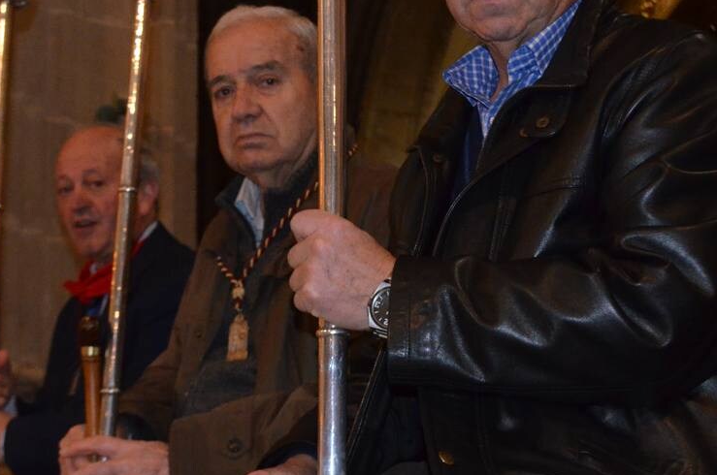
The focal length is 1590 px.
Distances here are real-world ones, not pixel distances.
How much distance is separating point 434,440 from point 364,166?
4.06ft

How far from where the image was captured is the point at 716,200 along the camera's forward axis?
1991 millimetres

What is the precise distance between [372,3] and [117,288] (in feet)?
33.1

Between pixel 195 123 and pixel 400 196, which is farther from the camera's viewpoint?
pixel 195 123

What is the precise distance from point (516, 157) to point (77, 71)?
9.69 feet

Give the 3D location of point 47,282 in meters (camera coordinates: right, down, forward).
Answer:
(-0.93, 0.13, 4.70)

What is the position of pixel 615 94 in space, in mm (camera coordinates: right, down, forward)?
(343, -191, 2127)

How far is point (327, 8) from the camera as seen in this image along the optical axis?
2284 mm

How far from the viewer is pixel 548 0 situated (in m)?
2.38

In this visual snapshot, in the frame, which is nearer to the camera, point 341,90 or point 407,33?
point 341,90

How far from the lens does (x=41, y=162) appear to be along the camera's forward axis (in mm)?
4759

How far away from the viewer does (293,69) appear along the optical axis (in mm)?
3393

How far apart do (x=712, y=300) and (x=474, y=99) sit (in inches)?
25.4

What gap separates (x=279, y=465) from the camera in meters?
2.55

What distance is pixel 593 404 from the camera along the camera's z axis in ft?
6.66

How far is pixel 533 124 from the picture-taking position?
217 cm

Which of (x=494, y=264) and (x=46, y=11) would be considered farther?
(x=46, y=11)

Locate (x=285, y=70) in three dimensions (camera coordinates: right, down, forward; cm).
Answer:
(-16, -36, 338)

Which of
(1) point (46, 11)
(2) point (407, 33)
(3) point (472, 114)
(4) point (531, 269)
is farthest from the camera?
(2) point (407, 33)

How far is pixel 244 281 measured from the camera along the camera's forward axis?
3.29 m

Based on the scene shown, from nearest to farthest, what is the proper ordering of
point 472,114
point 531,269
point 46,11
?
1. point 531,269
2. point 472,114
3. point 46,11

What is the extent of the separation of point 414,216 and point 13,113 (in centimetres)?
255

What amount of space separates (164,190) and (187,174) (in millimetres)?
139
